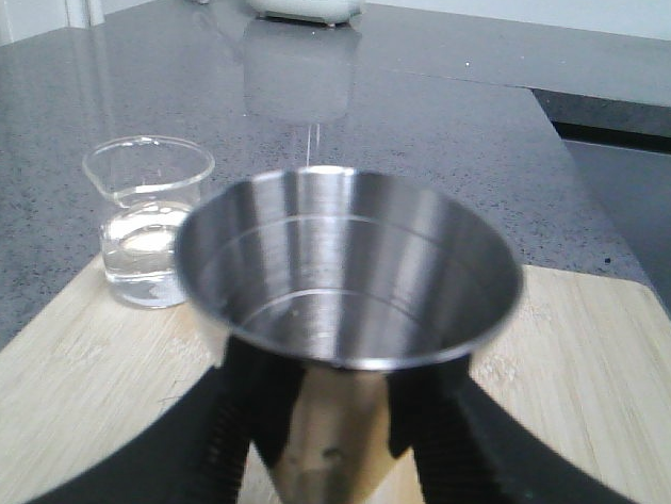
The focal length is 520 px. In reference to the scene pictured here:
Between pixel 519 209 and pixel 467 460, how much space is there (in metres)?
0.333

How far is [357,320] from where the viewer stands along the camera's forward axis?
0.412 ft

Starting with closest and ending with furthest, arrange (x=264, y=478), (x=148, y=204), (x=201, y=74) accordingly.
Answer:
(x=264, y=478)
(x=148, y=204)
(x=201, y=74)

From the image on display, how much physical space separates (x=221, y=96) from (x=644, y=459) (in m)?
0.469

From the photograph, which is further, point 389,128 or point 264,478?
point 389,128

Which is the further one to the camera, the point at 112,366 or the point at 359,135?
the point at 359,135

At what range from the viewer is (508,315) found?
81 mm

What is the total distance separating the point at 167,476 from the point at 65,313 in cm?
18.0

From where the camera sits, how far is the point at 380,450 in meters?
0.082

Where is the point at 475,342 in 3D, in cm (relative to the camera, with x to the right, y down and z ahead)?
(1.9, 1.2, 7.3)

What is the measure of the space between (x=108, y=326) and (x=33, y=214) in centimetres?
13.9

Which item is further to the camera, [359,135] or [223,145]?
[359,135]

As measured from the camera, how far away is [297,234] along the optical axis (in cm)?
11.6

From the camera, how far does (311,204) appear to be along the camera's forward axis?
0.376ft

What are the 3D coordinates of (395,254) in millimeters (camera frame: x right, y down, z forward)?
(13, 0, 116)

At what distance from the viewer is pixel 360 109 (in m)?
0.539

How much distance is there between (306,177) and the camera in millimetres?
112

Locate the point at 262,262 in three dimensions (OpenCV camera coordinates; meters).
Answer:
(-0.016, 0.002, 0.113)

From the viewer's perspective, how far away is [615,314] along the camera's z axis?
10.04 inches

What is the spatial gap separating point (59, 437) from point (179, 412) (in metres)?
0.120

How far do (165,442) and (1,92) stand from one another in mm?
524

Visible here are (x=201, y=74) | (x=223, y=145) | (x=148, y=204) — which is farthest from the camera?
(x=201, y=74)

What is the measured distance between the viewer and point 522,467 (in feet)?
0.225
